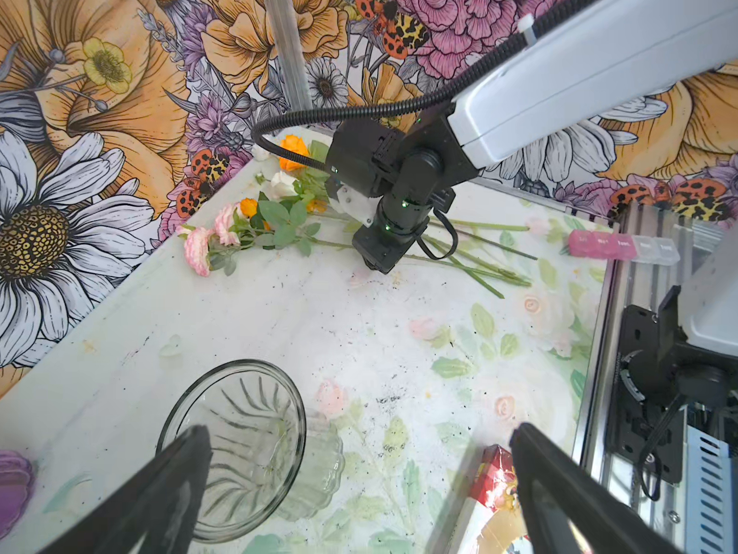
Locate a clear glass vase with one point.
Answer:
(265, 374)

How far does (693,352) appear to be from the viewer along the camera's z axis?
0.299 m

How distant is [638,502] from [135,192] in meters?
0.800

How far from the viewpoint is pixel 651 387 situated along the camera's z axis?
0.374 metres

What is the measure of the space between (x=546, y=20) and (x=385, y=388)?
1.251 ft

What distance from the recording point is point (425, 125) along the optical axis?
0.832ft

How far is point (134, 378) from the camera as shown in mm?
449

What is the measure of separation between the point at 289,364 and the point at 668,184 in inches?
26.19

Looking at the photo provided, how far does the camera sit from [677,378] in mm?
323

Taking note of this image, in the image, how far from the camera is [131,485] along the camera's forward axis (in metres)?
0.067

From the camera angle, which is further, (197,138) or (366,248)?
(197,138)

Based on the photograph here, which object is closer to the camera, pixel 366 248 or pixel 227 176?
pixel 366 248

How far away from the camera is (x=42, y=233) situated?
1.418ft

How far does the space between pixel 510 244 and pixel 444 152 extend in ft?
1.077

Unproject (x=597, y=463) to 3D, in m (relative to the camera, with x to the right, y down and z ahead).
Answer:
(0.264, 0.201, 0.373)

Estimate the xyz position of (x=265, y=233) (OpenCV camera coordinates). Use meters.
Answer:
(-0.182, -0.071, 0.538)

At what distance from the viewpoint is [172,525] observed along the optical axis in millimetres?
79

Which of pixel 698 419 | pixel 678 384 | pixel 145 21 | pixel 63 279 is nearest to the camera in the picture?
pixel 678 384
